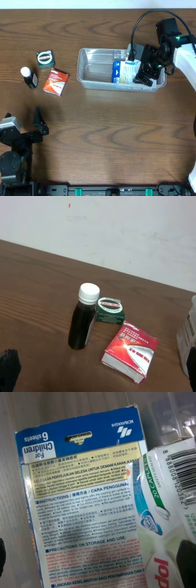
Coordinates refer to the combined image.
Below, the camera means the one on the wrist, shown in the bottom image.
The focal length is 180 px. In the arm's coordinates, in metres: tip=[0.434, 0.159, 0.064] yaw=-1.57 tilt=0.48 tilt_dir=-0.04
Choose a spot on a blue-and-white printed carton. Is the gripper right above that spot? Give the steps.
Blue-and-white printed carton: pixel (76, 512)
Where the gripper would land: (89, 537)
Offset right in the image ~ -0.010 m
Offset up in the image ~ 0.019 m
Image right, in the arm's axes = (cos(yaw), sin(yaw)) = (cos(-1.57), sin(-1.57)) = (0.001, -1.000)
Image up, in the arm's axes = (-sin(yaw), cos(yaw)) = (1.000, 0.001)
Move = offset right * image right + offset up * image up = -0.010 * (0.001, -1.000) + 0.019 * (1.000, 0.001) = (0.019, 0.010) m
New position = tip + move = (0.434, 0.159) + (0.019, 0.010) = (0.453, 0.169) m
Length of the move = sqrt(0.019**2 + 0.010**2) = 0.021 m
Lined up (within 0.02 m)? 0.021 >= 0.02, so no
